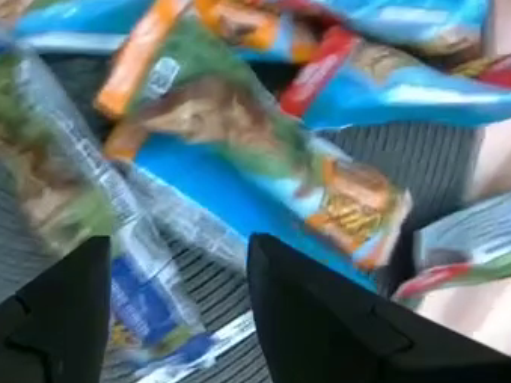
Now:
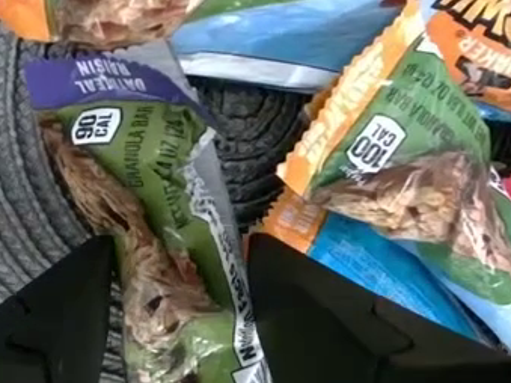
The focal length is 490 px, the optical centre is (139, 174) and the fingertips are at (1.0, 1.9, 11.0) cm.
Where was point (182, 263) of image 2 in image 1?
[53, 160]
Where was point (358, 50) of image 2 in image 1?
[139, 17]
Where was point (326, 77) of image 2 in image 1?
[128, 35]
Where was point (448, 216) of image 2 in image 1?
[219, 117]
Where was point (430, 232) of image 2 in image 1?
[214, 132]
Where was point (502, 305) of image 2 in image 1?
[279, 180]
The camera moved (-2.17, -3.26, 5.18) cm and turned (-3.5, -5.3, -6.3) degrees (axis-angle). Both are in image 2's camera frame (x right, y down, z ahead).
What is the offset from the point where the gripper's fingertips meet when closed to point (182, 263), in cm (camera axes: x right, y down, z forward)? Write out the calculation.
Same point in image 1: (53, 160)
Lens distortion: small
Without the rotation = (53, 160) rotated by (3.5, 5.3, 6.3) degrees = (102, 124)
Parallax in y = 124 - 263 = -139 px
Pixels from centre = 124 - 174 = -50 px
Depth = (focal length * move down - pixels from centre * move ahead) / parallax = (490 * (-3.26) - (-50) * 5.18) / (-139) = (-1597.4 - (-259)) / (-139) = -1338.4 / (-139) = 9.6 cm
Right of the camera = (x - centre x) * depth / focal length = (182 - 139) * 9.6 / 490 = 0.8 cm
Down from the camera = (y - centre y) * depth / focal length = (263 - 174) * 9.6 / 490 = 1.7 cm
From the fingertips = (right, down, depth) - fingertips = (0.8, 1.7, 9.6) - (1.0, 1.9, 11.0) = (-0.2, -0.2, -1.4) cm
Would closing now pinch that exact spot? yes
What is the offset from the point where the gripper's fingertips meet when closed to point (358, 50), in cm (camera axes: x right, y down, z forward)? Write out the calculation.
Same point in image 1: (139, 17)
Lens distortion: small
Without the rotation = (139, 17) rotated by (3.5, 5.3, 6.3) degrees = (204, -14)
Parallax in x = 204 - 358 = -154 px
Pixels from centre = 204 - 139 = 65 px
Depth = (focal length * move right - pixels from centre * move ahead) / parallax = (490 * (-2.17) - 65 * 5.18) / (-154) = (-1063.3 - 336.7) / (-154) = -1400 / (-154) = 9.1 cm
Right of the camera = (x - centre x) * depth / focal length = (358 - 139) * 9.1 / 490 = 4.1 cm
Down from the camera = (y - centre y) * depth / focal length = (50 - 174) * 9.1 / 490 = -2.3 cm
From the fingertips = (right, down, depth) - fingertips = (4.1, -2.3, 9.1) - (1.0, 1.9, 11.0) = (3.1, -4.2, -1.9) cm
Would closing now pinch that exact spot? no
